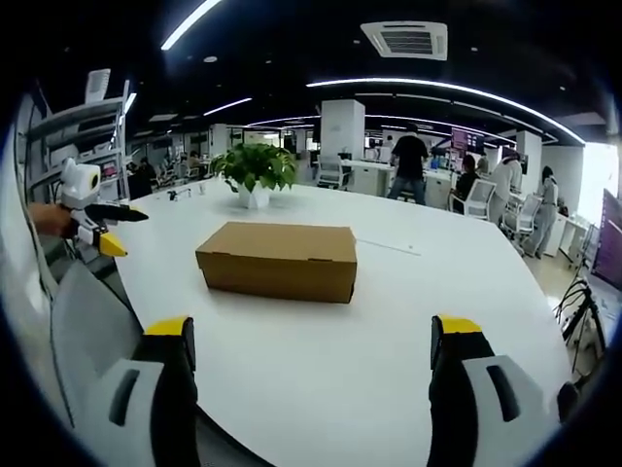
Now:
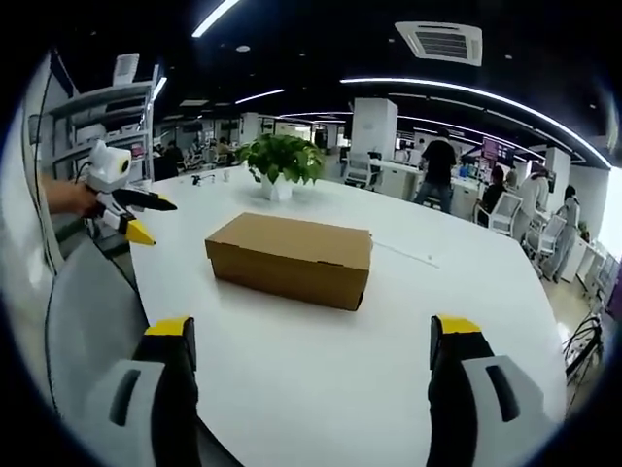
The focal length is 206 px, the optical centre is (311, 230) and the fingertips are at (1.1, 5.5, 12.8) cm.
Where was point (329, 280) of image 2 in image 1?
[319, 277]
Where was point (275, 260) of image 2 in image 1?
[266, 263]
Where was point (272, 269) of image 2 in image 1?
[264, 272]
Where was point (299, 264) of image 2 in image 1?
[290, 264]
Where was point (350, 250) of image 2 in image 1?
[335, 246]
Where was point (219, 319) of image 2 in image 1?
[216, 326]
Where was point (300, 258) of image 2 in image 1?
[291, 258]
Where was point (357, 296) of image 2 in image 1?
[348, 288]
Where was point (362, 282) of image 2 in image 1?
[351, 275]
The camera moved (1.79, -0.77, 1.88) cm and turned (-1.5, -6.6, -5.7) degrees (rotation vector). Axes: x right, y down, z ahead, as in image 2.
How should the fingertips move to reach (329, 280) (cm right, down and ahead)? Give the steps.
Match in image 1: (319, 277)
Lens distortion: small
Without the rotation = (319, 277) rotated by (1.5, 6.6, 5.7) degrees = (338, 274)
Shift in x = 338 − 329 = 9 px, too small to triangulate
Depth ≈ 32.0 cm
Right of the camera ≈ 2.8 cm
Down from the camera ≈ 8.1 cm
Offset = (right, down, depth) − fingertips = (2.8, 8.1, 32.0) − (1.1, 5.5, 12.8) = (1.7, 2.6, 19.2) cm
Between the fingers? no
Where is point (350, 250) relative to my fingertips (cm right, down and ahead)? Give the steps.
Match in image 1: (335, 246)
Lens distortion: small
Without the rotation = (335, 246) rotated by (1.5, 6.6, 5.7) degrees = (358, 244)
Shift in x = 358 − 350 = 8 px, too small to triangulate
Depth ≈ 34.9 cm
Right of the camera = (x − centre x) × depth ÷ focal length = (350 − 311) × 34.9 ÷ 206 = 6.6 cm
Down from the camera = (y − centre y) × depth ÷ focal length = (250 − 230) × 34.9 ÷ 206 = 3.4 cm
Offset = (right, down, depth) − fingertips = (6.6, 3.4, 34.9) − (1.1, 5.5, 12.8) = (5.5, -2.1, 22.1) cm
Between the fingers? no
